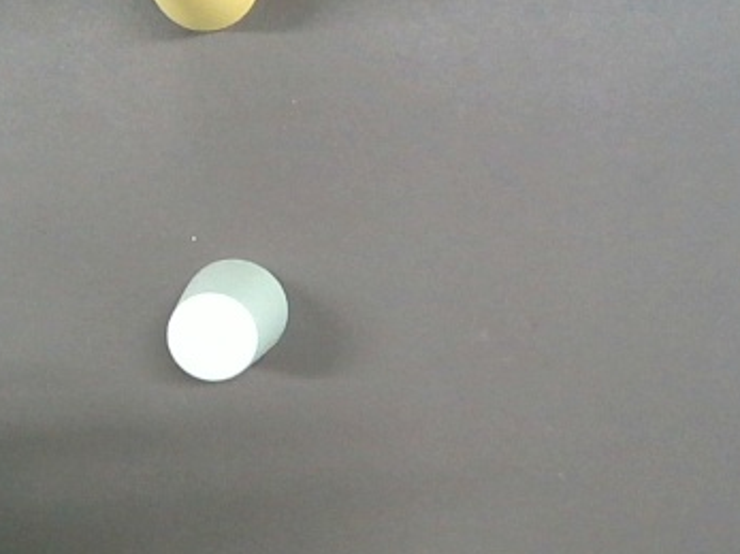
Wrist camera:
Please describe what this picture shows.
A pale greenish, cup-like object with a bright white circular end stands on a plain grey surface, with part of a rounded yellow object visible at the top edge.
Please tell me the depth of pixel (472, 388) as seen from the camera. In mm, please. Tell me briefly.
Estimated at 594 millimeters.
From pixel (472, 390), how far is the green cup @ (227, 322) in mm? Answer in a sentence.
It's about 199 millimeters.
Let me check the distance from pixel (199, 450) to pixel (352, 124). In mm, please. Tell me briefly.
Close to 261 millimeters.
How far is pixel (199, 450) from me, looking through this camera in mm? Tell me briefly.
604 millimeters or so.
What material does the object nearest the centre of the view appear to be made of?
It appears to be plastic.
